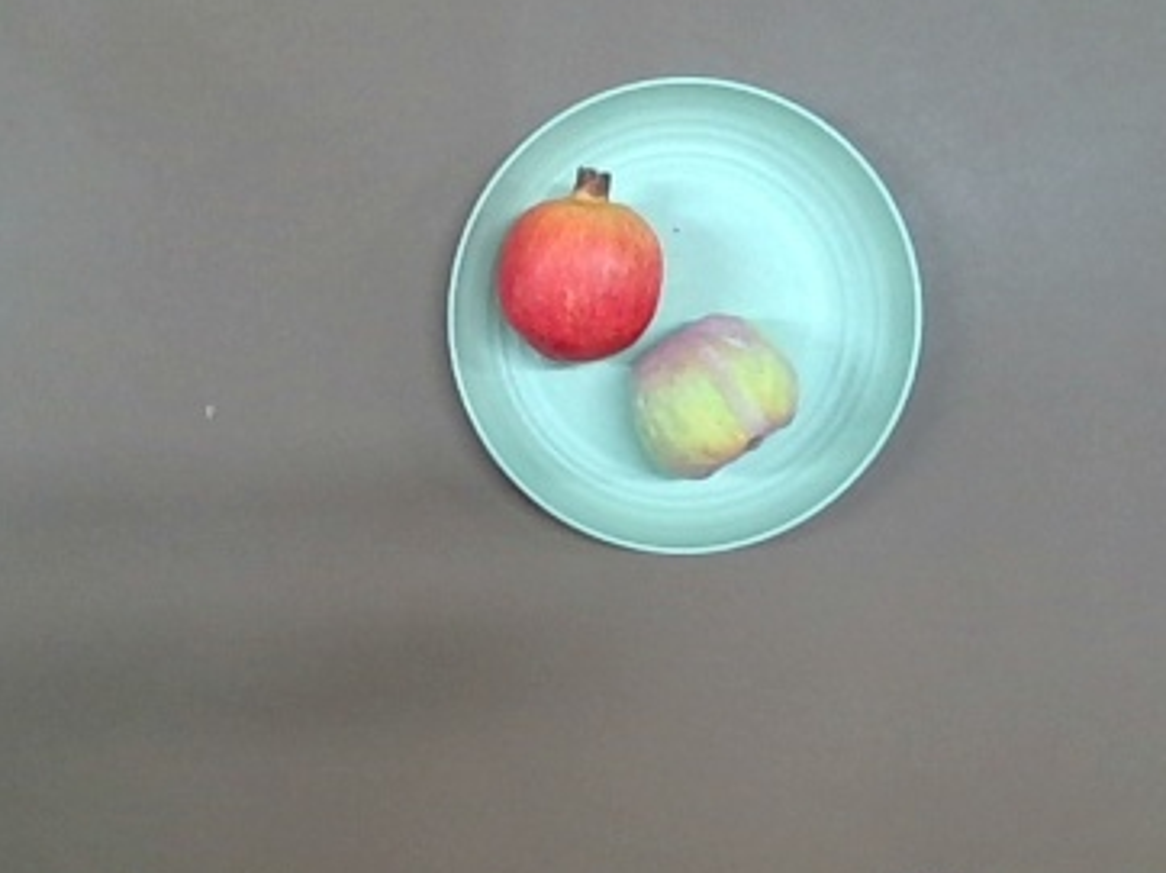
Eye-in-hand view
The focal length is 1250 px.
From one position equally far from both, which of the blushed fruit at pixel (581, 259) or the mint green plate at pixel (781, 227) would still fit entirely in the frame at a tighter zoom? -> the blushed fruit
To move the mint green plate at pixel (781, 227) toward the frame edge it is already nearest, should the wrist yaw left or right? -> left
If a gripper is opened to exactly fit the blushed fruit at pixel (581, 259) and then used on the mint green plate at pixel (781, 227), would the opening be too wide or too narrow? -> too narrow
